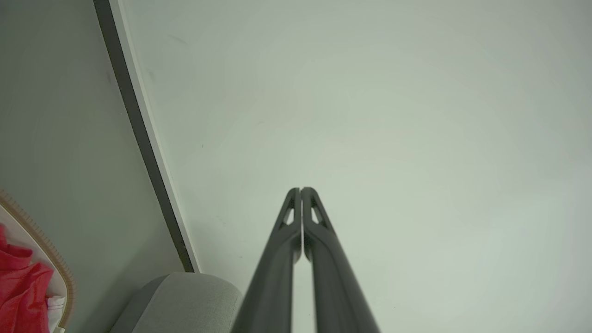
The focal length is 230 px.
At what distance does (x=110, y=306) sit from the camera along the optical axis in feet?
1.752

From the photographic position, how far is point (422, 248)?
0.776 m

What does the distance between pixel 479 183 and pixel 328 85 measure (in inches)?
20.28

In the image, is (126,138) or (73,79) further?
(126,138)

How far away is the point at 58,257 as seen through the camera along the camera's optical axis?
303 millimetres

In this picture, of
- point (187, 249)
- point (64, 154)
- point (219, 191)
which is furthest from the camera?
point (187, 249)

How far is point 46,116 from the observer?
37.8 centimetres

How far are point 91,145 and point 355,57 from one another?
60.3 cm

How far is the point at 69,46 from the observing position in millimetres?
407

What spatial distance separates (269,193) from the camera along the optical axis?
0.712m

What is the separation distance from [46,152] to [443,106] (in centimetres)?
81.7

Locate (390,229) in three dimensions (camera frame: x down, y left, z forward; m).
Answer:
(0.234, -0.321, 0.748)

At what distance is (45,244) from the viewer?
0.284 m

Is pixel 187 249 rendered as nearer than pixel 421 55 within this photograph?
No

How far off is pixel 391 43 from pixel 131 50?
579 millimetres

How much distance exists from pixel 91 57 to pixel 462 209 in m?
1.029

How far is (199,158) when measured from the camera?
2.169ft

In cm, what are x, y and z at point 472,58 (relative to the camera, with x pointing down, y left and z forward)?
(-21.7, -38.4, 46.9)

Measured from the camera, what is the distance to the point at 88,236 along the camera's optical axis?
1.548 ft

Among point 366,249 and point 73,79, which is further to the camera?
point 366,249

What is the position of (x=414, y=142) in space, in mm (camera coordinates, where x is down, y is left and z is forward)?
(-45, -312, 582)

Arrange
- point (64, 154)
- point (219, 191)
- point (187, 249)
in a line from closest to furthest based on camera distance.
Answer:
point (64, 154) → point (219, 191) → point (187, 249)

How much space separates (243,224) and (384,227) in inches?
18.86
